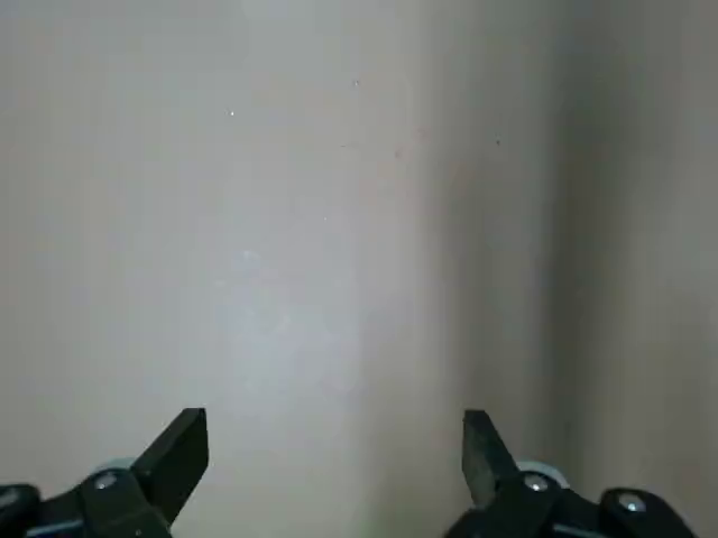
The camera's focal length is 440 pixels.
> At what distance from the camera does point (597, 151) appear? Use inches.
21.2 inches
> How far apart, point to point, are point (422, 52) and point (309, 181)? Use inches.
8.2 inches
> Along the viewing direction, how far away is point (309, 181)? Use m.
0.556 meters
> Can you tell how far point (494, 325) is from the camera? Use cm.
57.7 centimeters
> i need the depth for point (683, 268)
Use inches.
22.0 inches
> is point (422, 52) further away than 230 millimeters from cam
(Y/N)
Y
